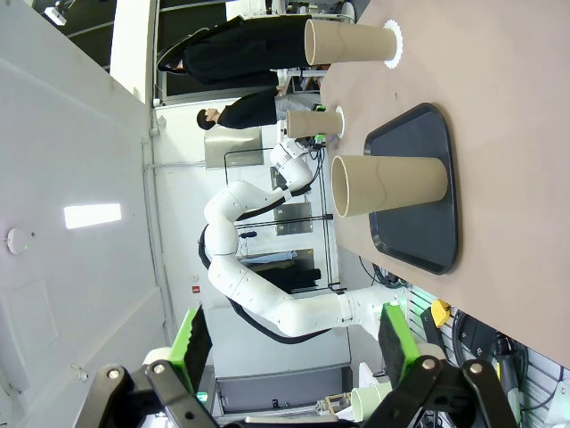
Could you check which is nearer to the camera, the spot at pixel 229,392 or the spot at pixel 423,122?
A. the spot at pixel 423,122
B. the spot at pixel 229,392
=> A
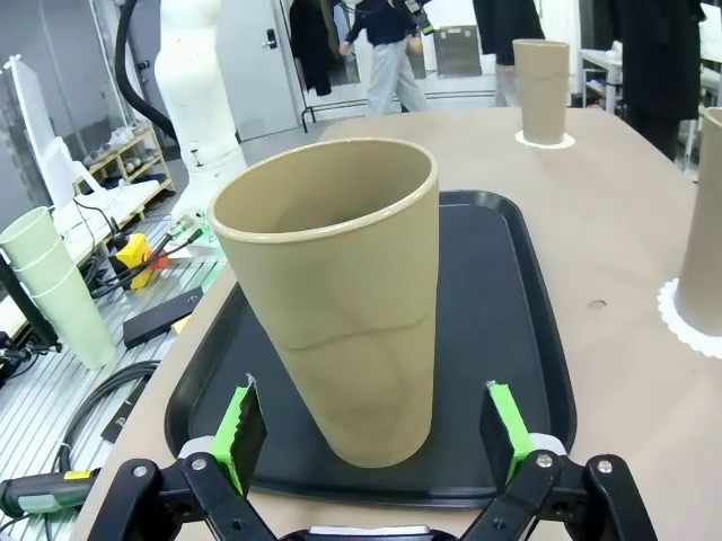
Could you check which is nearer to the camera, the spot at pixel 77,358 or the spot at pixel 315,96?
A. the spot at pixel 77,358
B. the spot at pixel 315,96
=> A
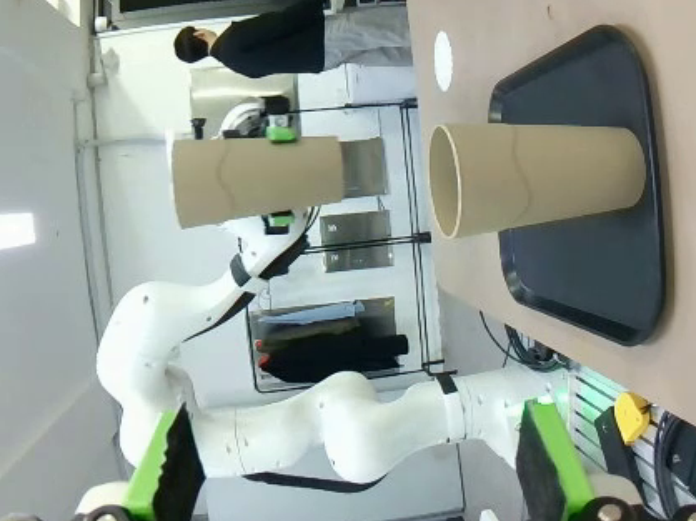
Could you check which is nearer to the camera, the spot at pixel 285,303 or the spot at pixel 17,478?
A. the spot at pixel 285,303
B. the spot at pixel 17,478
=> B
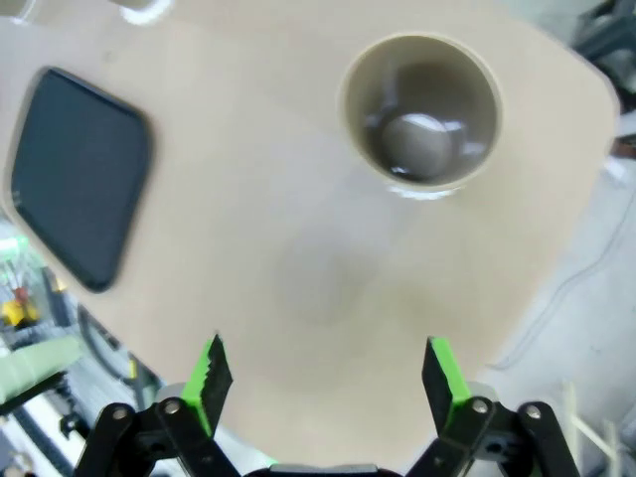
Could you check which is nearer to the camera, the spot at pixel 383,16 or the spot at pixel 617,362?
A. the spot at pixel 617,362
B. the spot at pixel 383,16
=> B
